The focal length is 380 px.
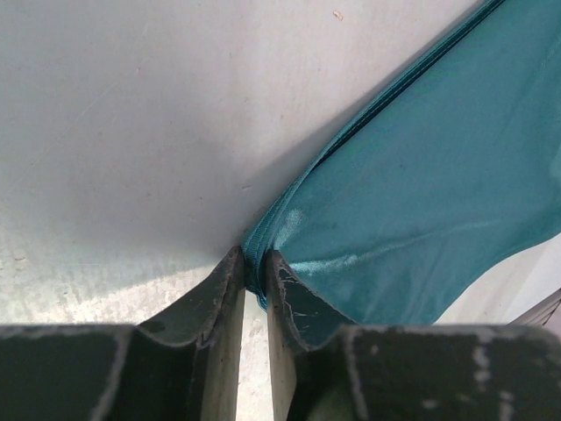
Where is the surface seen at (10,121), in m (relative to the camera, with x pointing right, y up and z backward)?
(-0.063, 0.021, -0.084)

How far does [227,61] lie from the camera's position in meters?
0.109

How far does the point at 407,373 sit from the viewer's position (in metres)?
0.032

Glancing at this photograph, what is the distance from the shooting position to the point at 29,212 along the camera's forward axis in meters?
0.096

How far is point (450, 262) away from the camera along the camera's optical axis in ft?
0.930

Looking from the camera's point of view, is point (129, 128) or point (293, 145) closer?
point (129, 128)

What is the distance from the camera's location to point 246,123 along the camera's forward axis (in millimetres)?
123

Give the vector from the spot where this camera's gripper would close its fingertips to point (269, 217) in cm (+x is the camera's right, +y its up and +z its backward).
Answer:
(0.7, 1.5, 0.1)

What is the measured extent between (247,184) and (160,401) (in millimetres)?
98

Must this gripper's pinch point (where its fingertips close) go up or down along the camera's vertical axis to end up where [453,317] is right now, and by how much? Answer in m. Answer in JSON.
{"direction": "down", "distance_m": 0.085}

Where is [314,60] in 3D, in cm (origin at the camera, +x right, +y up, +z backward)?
(1.1, 5.0, -12.7)

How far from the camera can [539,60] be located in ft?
0.701

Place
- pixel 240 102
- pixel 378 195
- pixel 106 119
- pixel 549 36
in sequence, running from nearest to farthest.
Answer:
pixel 106 119
pixel 240 102
pixel 378 195
pixel 549 36

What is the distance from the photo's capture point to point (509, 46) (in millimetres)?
190

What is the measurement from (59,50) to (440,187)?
0.196 meters

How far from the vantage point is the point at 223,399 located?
8.5cm

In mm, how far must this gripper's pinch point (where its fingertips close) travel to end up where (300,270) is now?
34

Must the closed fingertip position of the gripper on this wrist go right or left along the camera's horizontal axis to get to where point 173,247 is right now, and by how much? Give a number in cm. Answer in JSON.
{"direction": "left", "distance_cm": 2.6}

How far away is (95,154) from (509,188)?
27.0 centimetres

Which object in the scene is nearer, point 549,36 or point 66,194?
point 66,194

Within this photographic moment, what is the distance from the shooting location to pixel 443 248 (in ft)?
0.870

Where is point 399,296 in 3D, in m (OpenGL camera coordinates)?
(0.080, -0.059, -0.262)

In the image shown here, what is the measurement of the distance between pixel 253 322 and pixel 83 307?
8.3cm

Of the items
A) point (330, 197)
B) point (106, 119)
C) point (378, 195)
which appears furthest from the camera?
point (378, 195)

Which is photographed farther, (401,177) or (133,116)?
(401,177)

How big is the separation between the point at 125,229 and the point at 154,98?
0.042 m

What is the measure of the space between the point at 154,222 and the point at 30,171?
40 millimetres
